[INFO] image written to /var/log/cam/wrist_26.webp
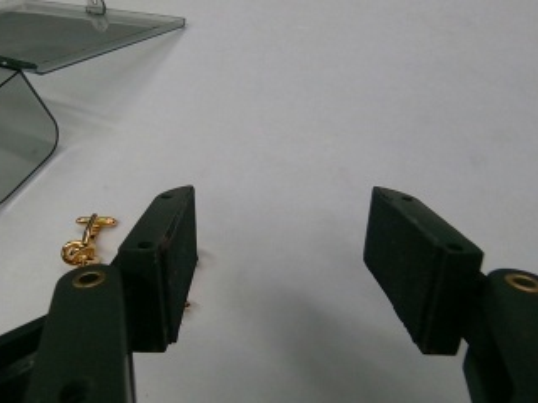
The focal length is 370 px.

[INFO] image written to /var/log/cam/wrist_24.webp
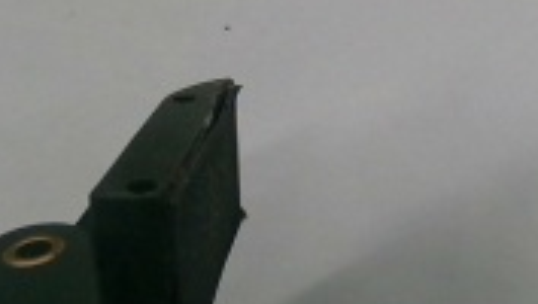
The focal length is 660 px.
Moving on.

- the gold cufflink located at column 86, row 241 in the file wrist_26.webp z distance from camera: 0.148 m
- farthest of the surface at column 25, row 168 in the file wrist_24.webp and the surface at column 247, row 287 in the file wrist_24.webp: the surface at column 25, row 168 in the file wrist_24.webp
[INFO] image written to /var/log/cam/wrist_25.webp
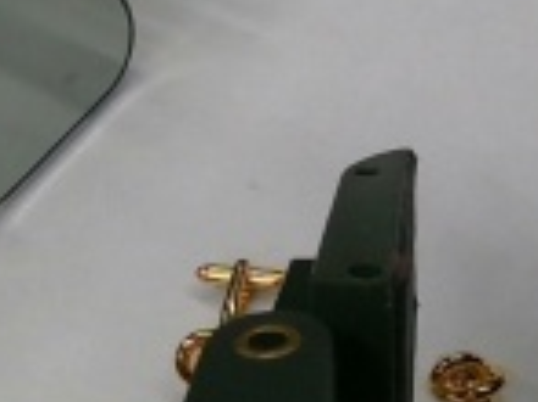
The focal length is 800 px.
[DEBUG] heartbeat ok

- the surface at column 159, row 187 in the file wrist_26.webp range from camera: 0.170 m
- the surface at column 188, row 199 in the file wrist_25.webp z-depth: 0.169 m
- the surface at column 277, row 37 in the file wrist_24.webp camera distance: 0.162 m
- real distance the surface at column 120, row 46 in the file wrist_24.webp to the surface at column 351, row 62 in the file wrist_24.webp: 0.058 m
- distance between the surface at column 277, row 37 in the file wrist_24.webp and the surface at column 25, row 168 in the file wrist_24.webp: 0.064 m
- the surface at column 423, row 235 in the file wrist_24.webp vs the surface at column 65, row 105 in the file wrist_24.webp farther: the surface at column 65, row 105 in the file wrist_24.webp
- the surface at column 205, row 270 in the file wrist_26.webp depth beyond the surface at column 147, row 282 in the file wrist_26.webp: 0.072 m
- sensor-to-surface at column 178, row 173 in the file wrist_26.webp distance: 0.174 m
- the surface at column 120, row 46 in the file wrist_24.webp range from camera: 0.167 m
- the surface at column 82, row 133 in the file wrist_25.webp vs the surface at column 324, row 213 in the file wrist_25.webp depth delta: 0.027 m
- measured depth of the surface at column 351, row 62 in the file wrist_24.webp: 0.155 m
